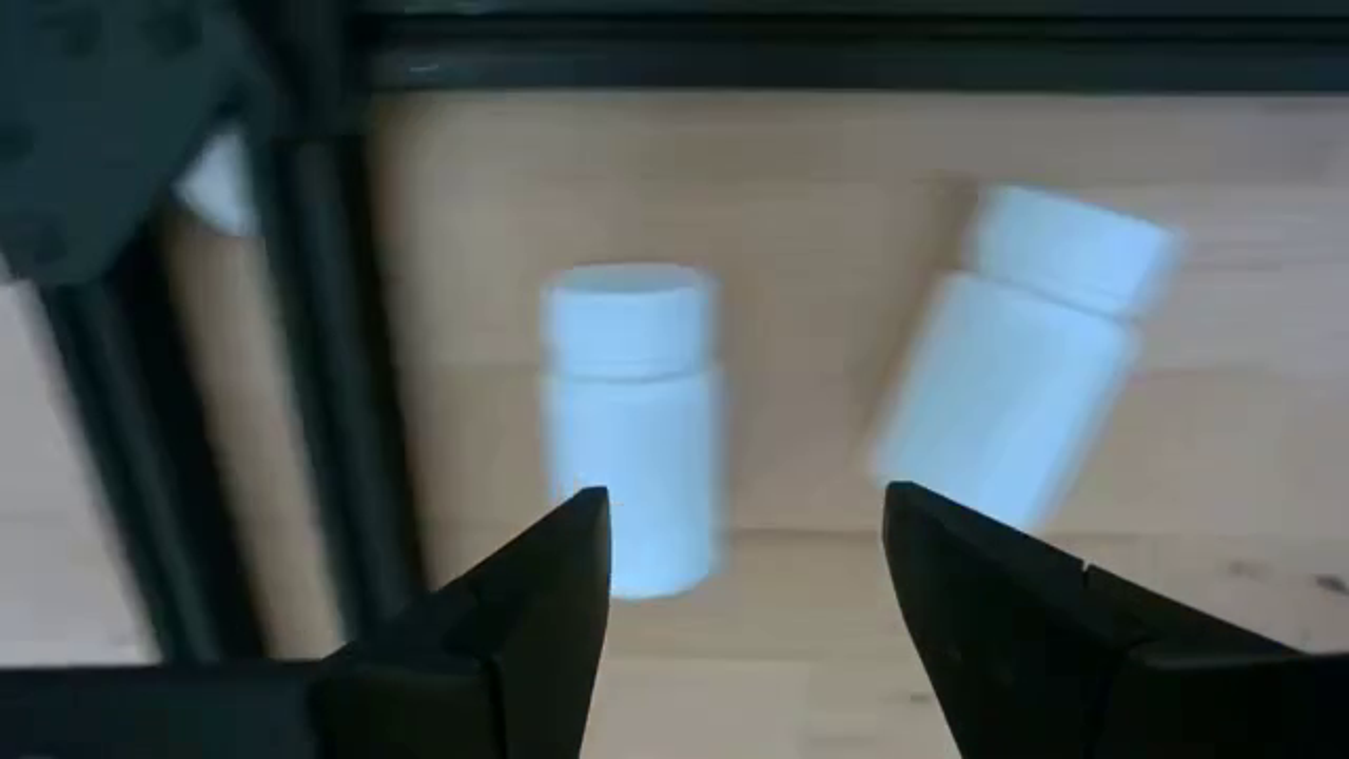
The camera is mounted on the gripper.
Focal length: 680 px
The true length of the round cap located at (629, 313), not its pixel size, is 1.5 inches.
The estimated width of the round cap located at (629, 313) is 1.0 inches.
